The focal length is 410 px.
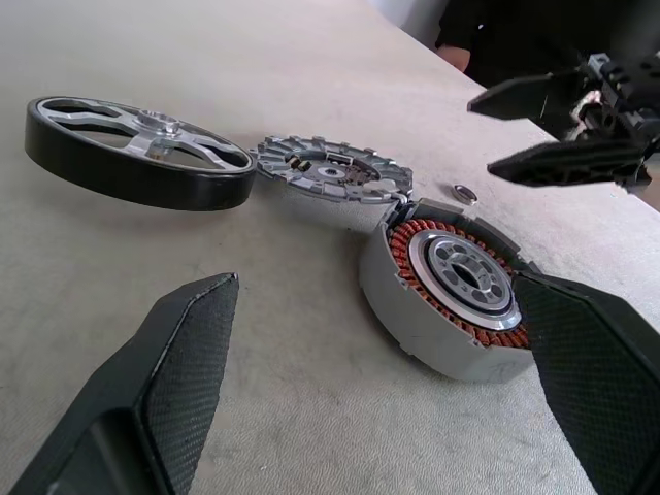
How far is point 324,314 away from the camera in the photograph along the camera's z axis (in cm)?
17.1

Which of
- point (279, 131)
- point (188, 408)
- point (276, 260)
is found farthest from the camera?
point (279, 131)

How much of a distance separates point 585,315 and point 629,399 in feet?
0.052

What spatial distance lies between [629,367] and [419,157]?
28.2cm

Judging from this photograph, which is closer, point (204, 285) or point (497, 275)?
point (204, 285)

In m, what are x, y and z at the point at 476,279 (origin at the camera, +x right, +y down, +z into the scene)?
(0.067, 0.014, 0.187)

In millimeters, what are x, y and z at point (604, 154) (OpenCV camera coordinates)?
(138, -49, 204)

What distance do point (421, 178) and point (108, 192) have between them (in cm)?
21.9

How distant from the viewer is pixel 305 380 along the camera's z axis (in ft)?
0.473

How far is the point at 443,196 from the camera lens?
0.961ft

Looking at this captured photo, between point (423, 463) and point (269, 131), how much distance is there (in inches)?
8.31

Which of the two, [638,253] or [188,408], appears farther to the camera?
[638,253]

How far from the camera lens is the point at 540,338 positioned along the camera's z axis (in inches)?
3.49

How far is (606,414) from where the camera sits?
0.068m

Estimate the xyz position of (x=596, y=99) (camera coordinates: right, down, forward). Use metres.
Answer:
(0.160, -0.091, 0.243)

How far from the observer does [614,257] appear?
1.051ft

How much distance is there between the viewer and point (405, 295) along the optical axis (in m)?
0.163

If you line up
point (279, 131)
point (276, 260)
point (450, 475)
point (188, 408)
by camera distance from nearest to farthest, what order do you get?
point (188, 408), point (450, 475), point (276, 260), point (279, 131)

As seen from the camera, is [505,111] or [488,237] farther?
[505,111]

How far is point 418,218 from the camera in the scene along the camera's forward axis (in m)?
0.211

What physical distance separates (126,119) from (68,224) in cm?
5.6

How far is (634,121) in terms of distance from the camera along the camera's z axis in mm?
209

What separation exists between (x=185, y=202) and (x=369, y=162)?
0.426ft
